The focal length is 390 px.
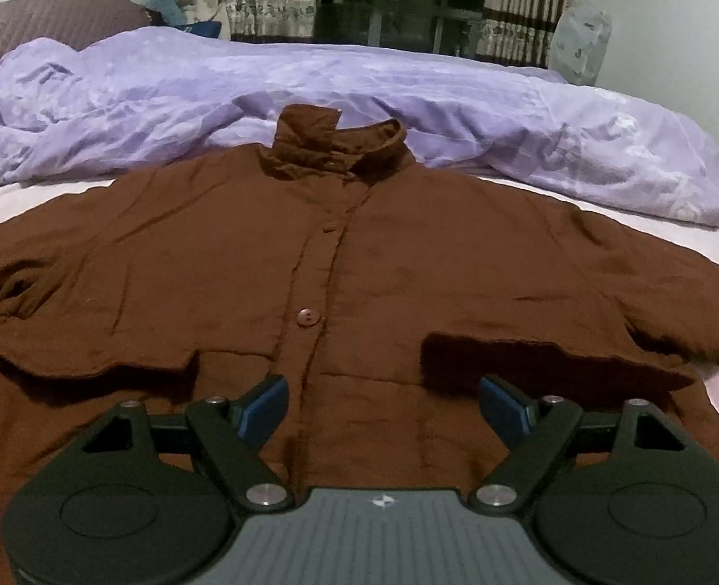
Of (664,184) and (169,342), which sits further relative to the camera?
(664,184)

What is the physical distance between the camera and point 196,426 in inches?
3.06

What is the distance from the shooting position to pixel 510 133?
0.45m

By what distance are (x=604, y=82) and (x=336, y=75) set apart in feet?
6.78

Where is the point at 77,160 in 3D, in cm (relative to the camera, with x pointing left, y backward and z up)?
(41.7, -43.3, 18.9)

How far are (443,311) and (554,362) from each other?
0.08 m

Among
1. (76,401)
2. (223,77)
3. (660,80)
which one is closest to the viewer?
(76,401)

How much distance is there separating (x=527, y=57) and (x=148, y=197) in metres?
2.47

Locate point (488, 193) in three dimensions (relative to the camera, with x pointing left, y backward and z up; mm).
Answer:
(-132, -377, 102)

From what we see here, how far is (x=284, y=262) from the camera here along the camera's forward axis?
0.915ft

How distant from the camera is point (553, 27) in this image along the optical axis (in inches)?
70.92

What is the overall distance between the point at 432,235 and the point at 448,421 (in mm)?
173

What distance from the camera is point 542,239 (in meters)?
0.32

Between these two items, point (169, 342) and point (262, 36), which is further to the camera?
point (262, 36)

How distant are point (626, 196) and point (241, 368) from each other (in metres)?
0.52

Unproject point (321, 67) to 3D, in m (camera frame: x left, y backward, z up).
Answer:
(0.077, -0.639, 0.418)

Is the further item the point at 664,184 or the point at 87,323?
the point at 664,184

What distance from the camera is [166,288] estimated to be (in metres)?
0.25

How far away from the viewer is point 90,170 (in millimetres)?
442

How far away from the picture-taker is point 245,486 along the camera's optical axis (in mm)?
59

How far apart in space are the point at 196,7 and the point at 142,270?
2.46 m

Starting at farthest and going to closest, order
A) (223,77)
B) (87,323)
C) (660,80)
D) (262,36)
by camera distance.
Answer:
(262,36), (660,80), (223,77), (87,323)

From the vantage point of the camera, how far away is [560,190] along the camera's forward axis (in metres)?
0.46
